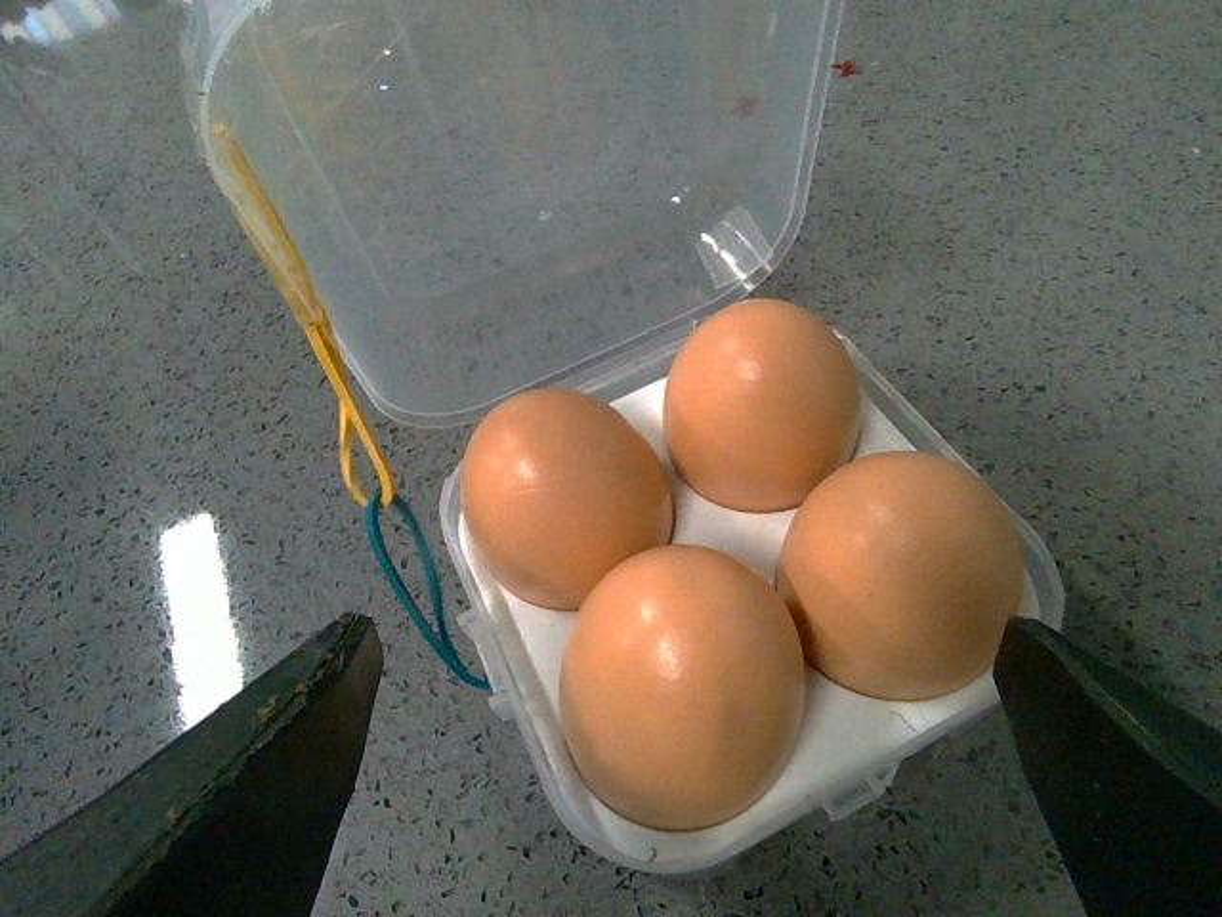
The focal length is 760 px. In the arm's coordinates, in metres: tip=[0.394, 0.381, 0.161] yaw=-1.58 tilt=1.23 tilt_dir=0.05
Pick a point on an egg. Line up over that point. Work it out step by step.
Egg: pixel (686, 677)
Going straight down, the gripper lands at: (680, 685)
Error right in the picture ≈ 0.001 m
Error up in the picture ≈ 0.002 m
Picture right, in the arm's axes = (cos(yaw), sin(yaw)) = (cos(-1.58), sin(-1.58)) = (-0.009, -1.000)
Picture up, in the arm's axes = (-sin(yaw), cos(yaw)) = (1.000, -0.009)
Move = error right × picture right + error up × picture up = 0.001 × (-0.009, -1.000) + 0.002 × (1.000, -0.009) = (0.002, -0.001) m
New position = tip + move = (0.394, 0.381) + (0.002, -0.001) = (0.396, 0.380) m
Length of the move = √(0.002² + (-0.001)²) = 0.002 m
Lined up to begin with (within 0.02 m)? 0.002 < 0.02, so yes
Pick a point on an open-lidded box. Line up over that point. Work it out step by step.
Open-lidded box: pixel (869, 747)
Going straight down, the gripper lands at: (680, 685)
Error right in the picture ≈ 0.029 m
Error up in the picture ≈ -0.002 m
Picture right, in the arm's axes = (cos(yaw), sin(yaw)) = (cos(-1.58), sin(-1.58)) = (-0.009, -1.000)
Picture up, in the arm's axes = (-sin(yaw), cos(yaw)) = (1.000, -0.009)
Move = error right × picture right + error up × picture up = 0.029 × (-0.009, -1.000) + (-0.002) × (1.000, -0.009) = (-0.002, -0.029) m
New position = tip + move = (0.394, 0.381) + (-0.002, -0.029) = (0.392, 0.352) m
Length of the move = √((-0.002)² + (-0.029)²) = 0.029 m
Lined up to begin with (within 0.02 m)? 0.029 ≥ 0.02, so no
